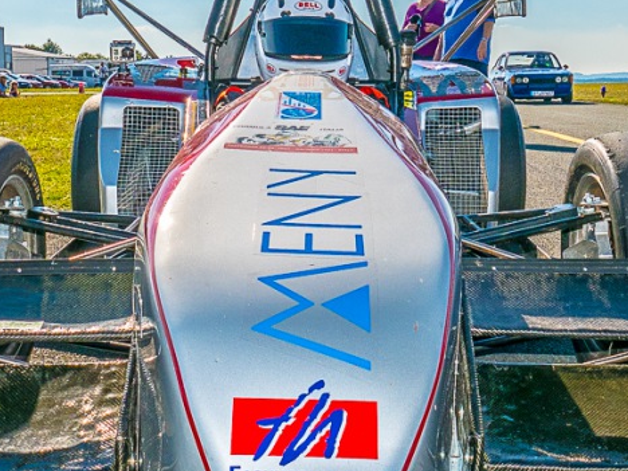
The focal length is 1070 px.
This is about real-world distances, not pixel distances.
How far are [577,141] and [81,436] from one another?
10399mm

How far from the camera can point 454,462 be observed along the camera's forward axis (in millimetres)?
2046

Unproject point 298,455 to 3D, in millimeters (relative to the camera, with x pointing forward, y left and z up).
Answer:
(1818, 26, -372)

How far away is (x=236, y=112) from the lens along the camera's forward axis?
9.86 ft

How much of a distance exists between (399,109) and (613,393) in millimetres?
2220

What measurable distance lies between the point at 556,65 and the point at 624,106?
2.63 metres

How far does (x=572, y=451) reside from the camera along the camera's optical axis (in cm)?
215

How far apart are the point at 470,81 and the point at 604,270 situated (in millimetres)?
2640

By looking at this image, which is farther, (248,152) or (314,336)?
(248,152)

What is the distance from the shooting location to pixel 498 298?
2515 mm

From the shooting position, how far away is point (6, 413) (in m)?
2.33

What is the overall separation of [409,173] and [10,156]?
60.5 inches

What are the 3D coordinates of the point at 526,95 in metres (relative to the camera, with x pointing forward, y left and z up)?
(25.38, -5.08, 3.34)

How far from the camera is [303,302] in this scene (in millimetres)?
2001

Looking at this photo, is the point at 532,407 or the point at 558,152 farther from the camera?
the point at 558,152

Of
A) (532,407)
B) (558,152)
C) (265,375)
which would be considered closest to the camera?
(265,375)

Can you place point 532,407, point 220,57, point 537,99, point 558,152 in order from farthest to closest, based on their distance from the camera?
point 537,99 > point 558,152 > point 220,57 > point 532,407

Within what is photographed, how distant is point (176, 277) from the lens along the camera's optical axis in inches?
83.2

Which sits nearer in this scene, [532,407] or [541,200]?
[532,407]

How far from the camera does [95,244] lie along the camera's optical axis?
420 centimetres

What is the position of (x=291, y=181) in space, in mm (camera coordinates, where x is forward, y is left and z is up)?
(2421, 50, 122)

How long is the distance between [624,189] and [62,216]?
5.91 feet

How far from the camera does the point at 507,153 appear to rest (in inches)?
200
